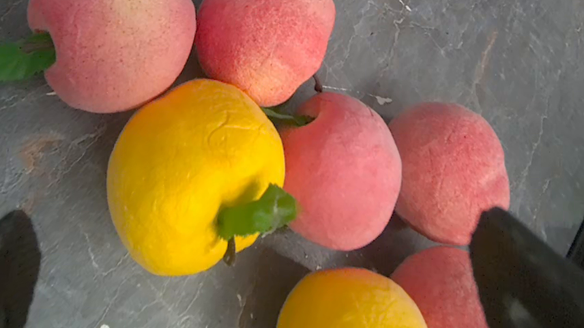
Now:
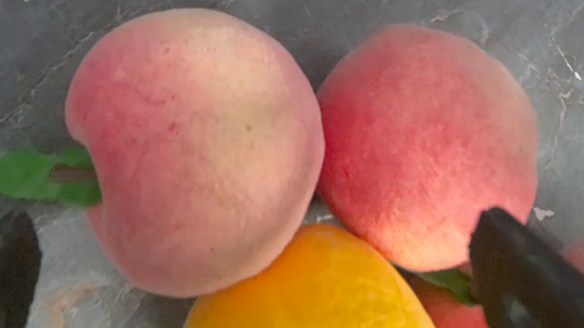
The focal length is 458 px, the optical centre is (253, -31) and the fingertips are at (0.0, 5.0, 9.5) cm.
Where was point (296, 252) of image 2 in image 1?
[180, 85]
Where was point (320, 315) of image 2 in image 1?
[191, 104]
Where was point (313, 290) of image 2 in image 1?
[188, 95]
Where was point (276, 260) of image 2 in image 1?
[168, 89]
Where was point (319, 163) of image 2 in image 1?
[193, 36]
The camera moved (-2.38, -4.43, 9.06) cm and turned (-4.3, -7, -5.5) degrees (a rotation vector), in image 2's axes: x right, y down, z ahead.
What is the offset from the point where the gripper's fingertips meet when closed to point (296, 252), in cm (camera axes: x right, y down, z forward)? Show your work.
In image 1: (180, 85)
Lens distortion: small
Without the rotation = (180, 85) rotated by (4.3, 7, 5.5) degrees = (228, 43)
Parallax in y = 43 − 252 = -209 px
Pixels from centre = 43 − (-31) = 74 px
Depth = (focal length × move down − pixels from centre × move ahead) / parallax = (458 × (-4.43) − 74 × 9.06) / (-209) = (-2028.94 − 670.44) / (-209) = -2699.38 / (-209) = 12.9 cm
Right of the camera ≈ 1.2 cm
Down from the camera ≈ 7.5 cm
Offset = (right, down, depth) − fingertips = (1.2, 7.5, 12.9) − (0.0, 5.0, 9.5) = (1.2, 2.5, 3.4) cm
Is that point where the fingertips would close? no
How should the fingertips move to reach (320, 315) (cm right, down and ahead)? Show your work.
In image 1: (191, 104)
Lens distortion: small
Without the rotation = (191, 104) rotated by (4.3, 7, 5.5) degrees = (237, 63)
Parallax in y = 63 − 315 = -252 px
Pixels from centre = 63 − (-31) = 94 px
Depth = (focal length × move down − pixels from centre × move ahead) / parallax = (458 × (-4.43) − 94 × 9.06) / (-252) = (-2028.94 − 851.64) / (-252) = -2880.58 / (-252) = 11.4 cm
Right of the camera ≈ 1.7 cm
Down from the camera ≈ 8.1 cm
Offset = (right, down, depth) − fingertips = (1.7, 8.1, 11.4) − (0.0, 5.0, 9.5) = (1.7, 3.1, 1.9) cm
Is that point where the fingertips would close? no
